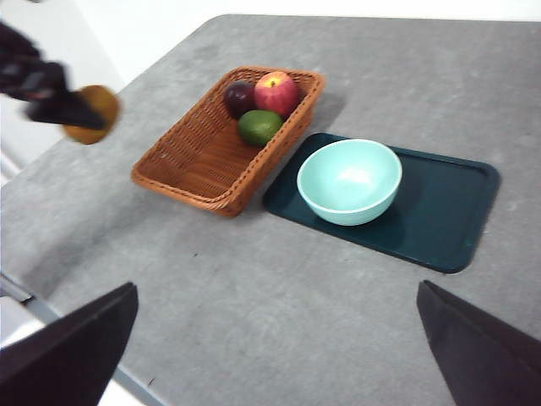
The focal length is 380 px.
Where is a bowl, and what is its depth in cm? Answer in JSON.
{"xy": [350, 180], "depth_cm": 49.5}
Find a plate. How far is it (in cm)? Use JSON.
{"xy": [447, 211], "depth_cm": 44.4}
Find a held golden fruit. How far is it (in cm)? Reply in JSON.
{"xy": [104, 99], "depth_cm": 43.0}
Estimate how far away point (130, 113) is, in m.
0.79
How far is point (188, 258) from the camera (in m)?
0.50
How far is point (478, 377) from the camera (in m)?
0.09
